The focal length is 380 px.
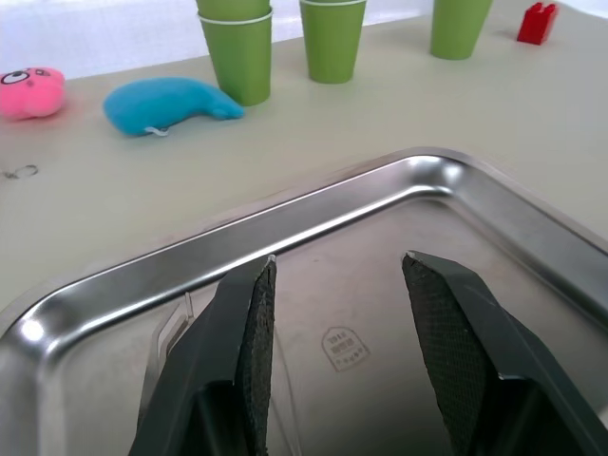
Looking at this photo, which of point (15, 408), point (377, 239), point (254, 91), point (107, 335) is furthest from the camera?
point (254, 91)

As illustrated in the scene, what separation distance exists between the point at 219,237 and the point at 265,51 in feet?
0.813

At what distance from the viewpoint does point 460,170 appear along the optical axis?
25.9cm

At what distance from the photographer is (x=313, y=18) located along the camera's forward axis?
1.309ft

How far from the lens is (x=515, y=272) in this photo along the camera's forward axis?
0.221 meters

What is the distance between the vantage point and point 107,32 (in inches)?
18.40

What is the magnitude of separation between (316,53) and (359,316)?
33.2 centimetres

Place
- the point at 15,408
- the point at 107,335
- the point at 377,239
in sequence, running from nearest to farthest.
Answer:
1. the point at 15,408
2. the point at 107,335
3. the point at 377,239

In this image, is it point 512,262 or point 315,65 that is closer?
point 512,262

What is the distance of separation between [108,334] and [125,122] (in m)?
0.216

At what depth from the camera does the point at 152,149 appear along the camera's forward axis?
34.0 centimetres

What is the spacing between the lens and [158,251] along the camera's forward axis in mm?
196

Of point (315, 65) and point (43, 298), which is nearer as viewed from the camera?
point (43, 298)

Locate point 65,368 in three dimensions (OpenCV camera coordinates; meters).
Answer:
(-0.116, 0.068, 0.177)

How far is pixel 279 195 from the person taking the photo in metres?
0.225

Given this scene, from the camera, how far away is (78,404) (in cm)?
16.6

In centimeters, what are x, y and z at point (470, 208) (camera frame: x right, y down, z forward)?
(11.3, -1.3, 25.6)

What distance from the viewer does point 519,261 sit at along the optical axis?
0.227 metres

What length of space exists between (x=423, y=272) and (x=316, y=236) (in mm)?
157

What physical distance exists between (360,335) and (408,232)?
0.274 ft

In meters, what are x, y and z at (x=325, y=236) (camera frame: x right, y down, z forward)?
(0.013, 0.006, 0.246)

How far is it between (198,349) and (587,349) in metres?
0.198

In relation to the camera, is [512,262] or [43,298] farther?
[512,262]
